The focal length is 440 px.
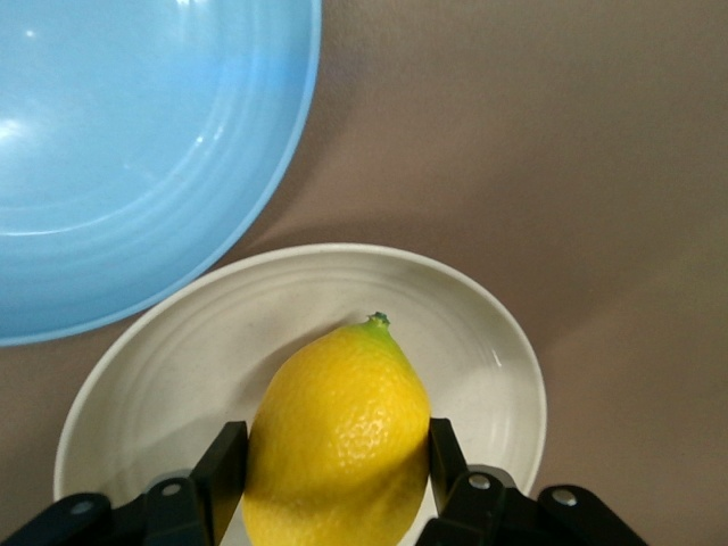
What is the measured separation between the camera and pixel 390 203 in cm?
17.3

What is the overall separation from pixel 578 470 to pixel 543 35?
0.703 ft

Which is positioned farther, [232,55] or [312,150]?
[312,150]

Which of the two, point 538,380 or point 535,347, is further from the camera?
point 535,347

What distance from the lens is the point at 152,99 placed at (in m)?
0.138

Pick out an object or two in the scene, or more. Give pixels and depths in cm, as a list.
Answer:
- lemon (339, 437): 13.0 cm

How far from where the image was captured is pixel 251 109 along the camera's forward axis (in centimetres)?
14.0

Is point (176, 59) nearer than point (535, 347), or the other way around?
point (176, 59)

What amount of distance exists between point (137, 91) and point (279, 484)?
129 millimetres

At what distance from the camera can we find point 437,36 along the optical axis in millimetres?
159

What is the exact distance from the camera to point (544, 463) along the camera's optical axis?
229 millimetres

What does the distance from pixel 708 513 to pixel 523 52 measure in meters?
0.294

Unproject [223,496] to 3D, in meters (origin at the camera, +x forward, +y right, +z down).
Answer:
(0.127, -0.042, 0.064)

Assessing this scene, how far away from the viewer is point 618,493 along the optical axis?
0.248 metres

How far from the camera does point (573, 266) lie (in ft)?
0.656

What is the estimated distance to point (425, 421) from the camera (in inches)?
5.71

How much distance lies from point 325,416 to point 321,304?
49 mm

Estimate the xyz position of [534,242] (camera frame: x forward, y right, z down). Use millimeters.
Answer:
(192, 73, -14)
